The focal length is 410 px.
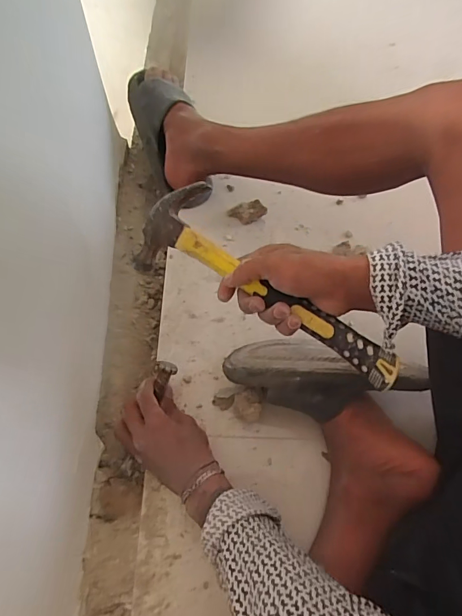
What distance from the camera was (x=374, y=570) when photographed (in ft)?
1.366

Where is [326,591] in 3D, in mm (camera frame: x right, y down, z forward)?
(78, 232, 338)

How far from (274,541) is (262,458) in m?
0.161

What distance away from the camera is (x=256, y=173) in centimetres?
63.5

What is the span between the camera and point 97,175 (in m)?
0.768

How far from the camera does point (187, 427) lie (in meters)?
0.501

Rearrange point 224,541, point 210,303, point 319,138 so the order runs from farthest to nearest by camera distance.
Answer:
point 210,303, point 319,138, point 224,541

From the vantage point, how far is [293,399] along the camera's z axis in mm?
504

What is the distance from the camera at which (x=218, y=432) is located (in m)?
0.550

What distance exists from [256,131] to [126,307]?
1.127ft

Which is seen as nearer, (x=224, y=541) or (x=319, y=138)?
(x=224, y=541)

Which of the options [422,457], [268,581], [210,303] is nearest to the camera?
[268,581]

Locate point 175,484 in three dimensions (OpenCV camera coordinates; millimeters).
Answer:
(-63, 200, 470)

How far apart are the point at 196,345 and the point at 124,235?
26.8cm

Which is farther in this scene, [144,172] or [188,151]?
[144,172]

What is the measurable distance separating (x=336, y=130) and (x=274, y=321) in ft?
0.878

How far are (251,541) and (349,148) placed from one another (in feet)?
1.523

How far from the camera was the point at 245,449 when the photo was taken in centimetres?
54.6

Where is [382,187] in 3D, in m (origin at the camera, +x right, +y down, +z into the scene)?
(0.200, -0.159, 0.545)

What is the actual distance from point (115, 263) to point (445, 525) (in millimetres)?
592

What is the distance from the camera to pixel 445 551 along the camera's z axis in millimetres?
404

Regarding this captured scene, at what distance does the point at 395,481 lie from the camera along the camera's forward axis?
1.523 ft

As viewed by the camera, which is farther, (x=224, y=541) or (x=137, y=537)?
(x=137, y=537)
